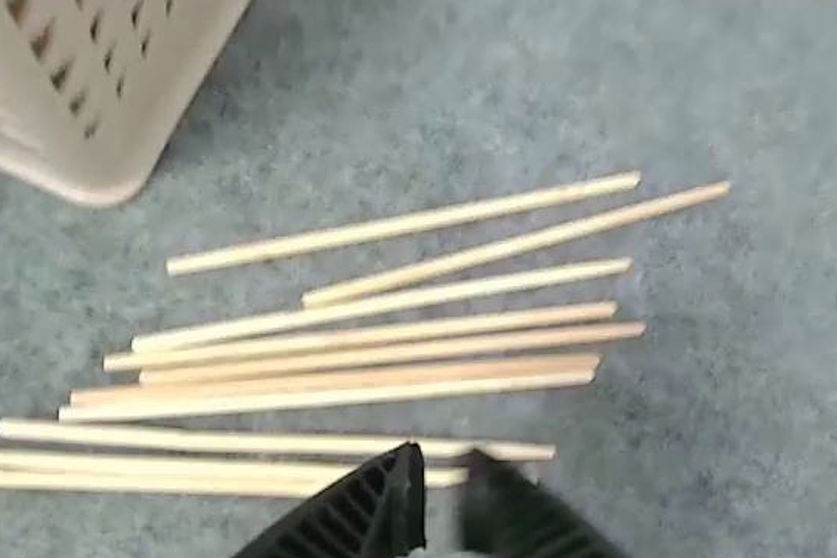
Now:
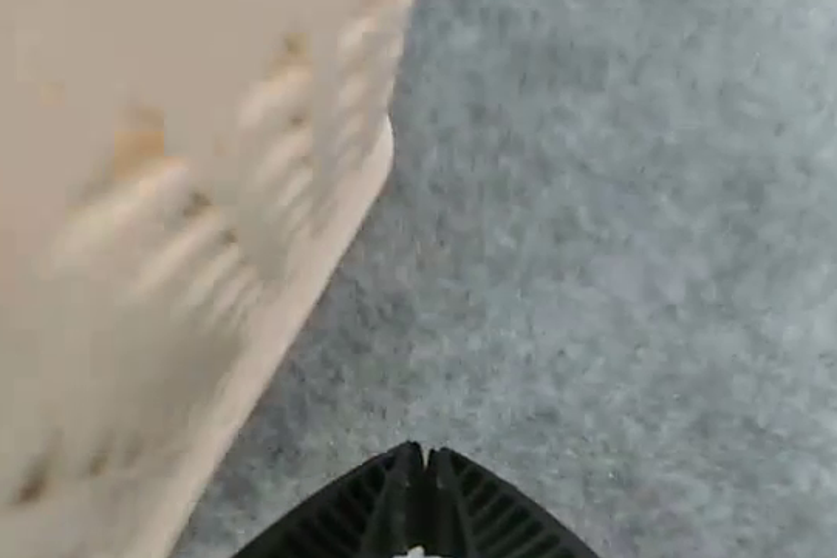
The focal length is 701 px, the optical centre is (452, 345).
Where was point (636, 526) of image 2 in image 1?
[443, 160]
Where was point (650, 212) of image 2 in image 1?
out of view
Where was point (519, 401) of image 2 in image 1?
[359, 83]
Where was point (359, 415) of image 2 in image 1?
[254, 91]
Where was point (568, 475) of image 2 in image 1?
[396, 129]
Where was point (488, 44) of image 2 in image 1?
out of view
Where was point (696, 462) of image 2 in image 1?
[478, 121]
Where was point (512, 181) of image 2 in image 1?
out of view
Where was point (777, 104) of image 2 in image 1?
out of view
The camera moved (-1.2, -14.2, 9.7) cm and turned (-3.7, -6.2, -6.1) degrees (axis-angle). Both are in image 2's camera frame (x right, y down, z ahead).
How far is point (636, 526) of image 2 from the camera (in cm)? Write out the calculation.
Match in image 1: (443, 160)
Lens distortion: small
Without the rotation = (443, 160) rotated by (3.7, 6.2, 6.1) degrees = (542, 114)
Shift in y = 114 - 526 = -412 px
Pixels from centre = 114 - 345 = -231 px
Depth = (focal length * move down - pixels from centre * move ahead) / shift = (701 * (-14.2) - (-231) * 9.7) / (-412) = (-9954.2 - (-2240.7)) / (-412) = -7713.5 / (-412) = 18.7 cm
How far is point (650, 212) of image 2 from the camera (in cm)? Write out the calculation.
Match in image 1: out of view, so can't triangulate
Depth by eye: about 19.3 cm
